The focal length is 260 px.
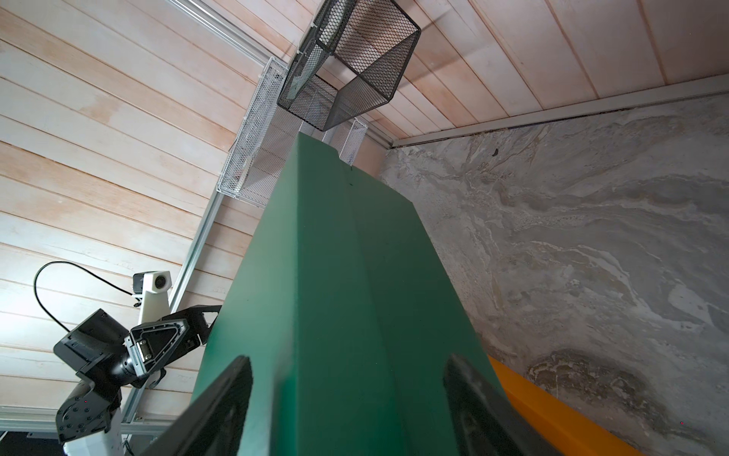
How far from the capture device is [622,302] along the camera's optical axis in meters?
0.290

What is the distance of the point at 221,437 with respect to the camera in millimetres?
76

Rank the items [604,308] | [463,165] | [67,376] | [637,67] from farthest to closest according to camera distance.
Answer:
1. [67,376]
2. [463,165]
3. [637,67]
4. [604,308]

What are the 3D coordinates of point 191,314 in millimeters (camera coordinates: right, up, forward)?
(-246, -128, 394)

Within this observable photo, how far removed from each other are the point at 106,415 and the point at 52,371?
44.3 cm

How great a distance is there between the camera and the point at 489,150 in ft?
1.699

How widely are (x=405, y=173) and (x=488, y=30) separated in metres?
0.390

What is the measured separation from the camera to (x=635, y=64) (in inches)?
13.28

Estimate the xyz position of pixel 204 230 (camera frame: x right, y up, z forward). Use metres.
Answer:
(-0.400, -0.015, 0.699)

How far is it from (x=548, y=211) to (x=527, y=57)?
0.751 feet

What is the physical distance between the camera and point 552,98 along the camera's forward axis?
0.441 m

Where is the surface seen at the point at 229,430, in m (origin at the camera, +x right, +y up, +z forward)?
(-0.038, -0.060, 0.080)

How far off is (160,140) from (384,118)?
1.927 feet

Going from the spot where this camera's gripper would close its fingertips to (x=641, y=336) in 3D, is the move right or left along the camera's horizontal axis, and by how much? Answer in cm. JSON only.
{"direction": "right", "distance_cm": 30.7}

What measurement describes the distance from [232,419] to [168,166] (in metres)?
0.751

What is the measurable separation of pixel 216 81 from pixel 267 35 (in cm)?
17.7

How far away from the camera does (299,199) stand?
0.544ft

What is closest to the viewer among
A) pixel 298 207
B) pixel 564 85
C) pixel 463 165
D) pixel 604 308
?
pixel 298 207

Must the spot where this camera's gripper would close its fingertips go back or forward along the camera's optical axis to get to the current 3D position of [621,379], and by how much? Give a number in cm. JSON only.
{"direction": "forward", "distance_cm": 17.7}

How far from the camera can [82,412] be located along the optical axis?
0.380 meters

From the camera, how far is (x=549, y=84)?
1.389 ft

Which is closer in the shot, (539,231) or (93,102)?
(539,231)

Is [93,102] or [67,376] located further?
[67,376]

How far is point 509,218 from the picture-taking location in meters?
0.435

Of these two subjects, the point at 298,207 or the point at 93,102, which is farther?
the point at 93,102

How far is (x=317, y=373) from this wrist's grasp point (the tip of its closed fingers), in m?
0.014

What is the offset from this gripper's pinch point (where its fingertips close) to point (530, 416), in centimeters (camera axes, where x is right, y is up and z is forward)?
(16.2, -11.0, 13.4)
